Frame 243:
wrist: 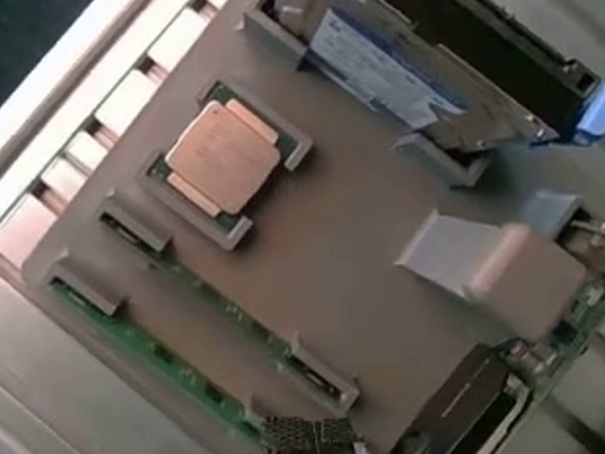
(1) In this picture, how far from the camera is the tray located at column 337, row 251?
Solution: about 37.5 centimetres
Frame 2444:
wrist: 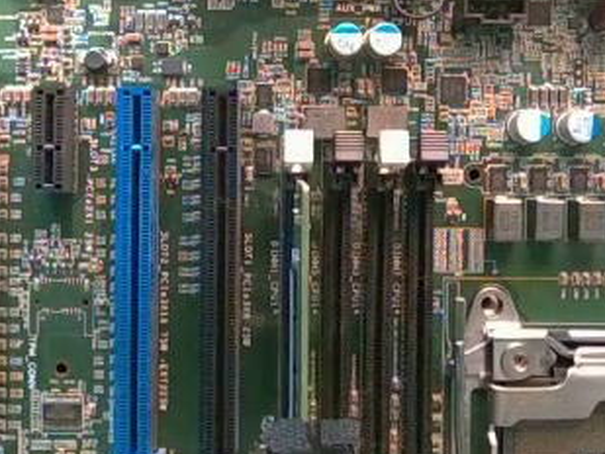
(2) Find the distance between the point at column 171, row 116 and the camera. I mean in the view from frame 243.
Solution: about 36.6 centimetres
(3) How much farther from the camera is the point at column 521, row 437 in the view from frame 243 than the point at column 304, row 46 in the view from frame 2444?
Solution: 20.2 centimetres
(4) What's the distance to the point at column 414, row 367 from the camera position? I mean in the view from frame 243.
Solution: about 38.0 centimetres
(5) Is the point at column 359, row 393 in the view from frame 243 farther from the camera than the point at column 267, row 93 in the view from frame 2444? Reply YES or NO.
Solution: YES
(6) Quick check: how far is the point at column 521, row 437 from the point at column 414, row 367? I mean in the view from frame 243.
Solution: about 6.7 centimetres
